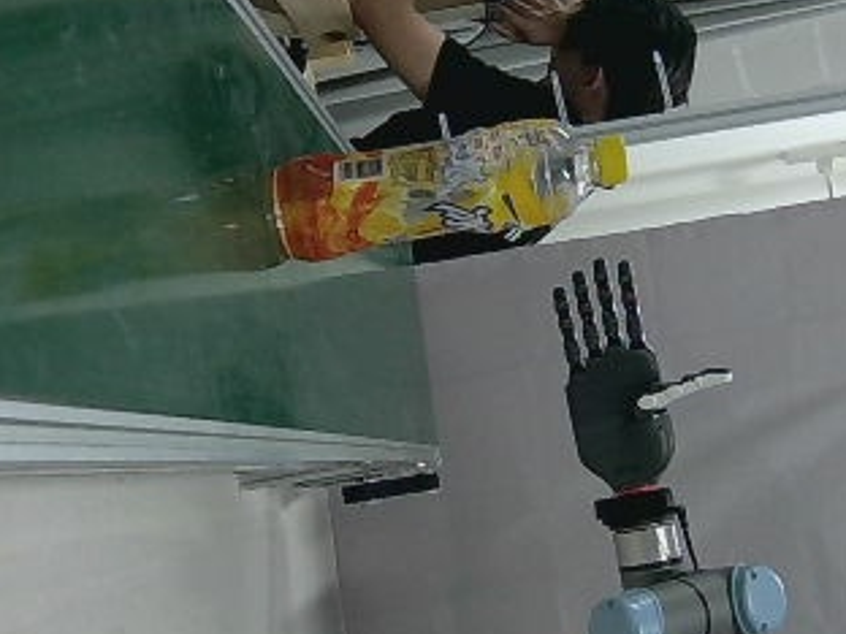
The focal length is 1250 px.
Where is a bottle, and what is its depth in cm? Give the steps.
Position in the image: (391, 196)
Edge pixels: (444, 139), (457, 228)
Span in the image = sqrt((457 - 444)^2 + (228 - 139)^2) = 90 px
Real span ≈ 5.7 cm
Depth = focal length * real span / span in the image = 1250 * 5.7 / 90 = 79.2 cm
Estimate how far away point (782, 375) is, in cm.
172.6
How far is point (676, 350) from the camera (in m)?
1.743
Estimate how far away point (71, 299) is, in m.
0.423
